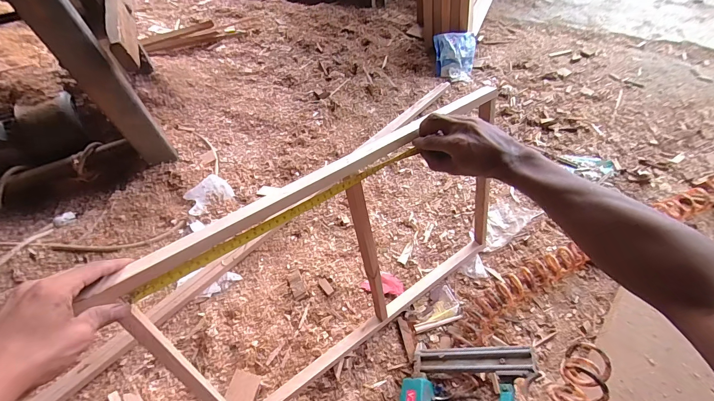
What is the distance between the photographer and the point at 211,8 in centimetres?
157.0

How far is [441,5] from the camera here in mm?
1196

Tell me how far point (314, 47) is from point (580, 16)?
1210mm

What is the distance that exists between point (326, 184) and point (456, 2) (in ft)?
3.543

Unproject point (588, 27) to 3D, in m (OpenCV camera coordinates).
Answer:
(0.997, -0.744, 1.400)

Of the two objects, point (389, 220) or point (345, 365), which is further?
point (389, 220)

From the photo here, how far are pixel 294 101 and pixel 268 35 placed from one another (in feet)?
1.485

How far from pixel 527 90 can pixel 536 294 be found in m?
0.784

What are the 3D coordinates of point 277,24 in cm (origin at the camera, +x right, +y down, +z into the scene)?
(-34.3, -75.8, 140.3)

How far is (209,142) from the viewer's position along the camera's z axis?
3.179 ft

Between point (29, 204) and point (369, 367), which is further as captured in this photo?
point (29, 204)

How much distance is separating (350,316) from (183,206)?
0.517m

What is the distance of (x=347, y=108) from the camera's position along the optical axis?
109.7 cm

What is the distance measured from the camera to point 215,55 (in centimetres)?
127.8

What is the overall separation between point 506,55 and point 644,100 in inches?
19.24

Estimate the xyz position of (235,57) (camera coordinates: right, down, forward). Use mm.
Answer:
(-478, -561, 1279)

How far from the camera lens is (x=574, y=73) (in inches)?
47.67

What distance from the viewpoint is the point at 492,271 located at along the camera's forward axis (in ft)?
2.386

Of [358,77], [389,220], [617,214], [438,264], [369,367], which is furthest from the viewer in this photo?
[358,77]

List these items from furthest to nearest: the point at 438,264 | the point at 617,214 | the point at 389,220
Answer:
the point at 389,220 > the point at 438,264 > the point at 617,214

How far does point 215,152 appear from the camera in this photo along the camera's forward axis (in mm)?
951

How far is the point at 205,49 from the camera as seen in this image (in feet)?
4.270

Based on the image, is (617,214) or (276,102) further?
(276,102)
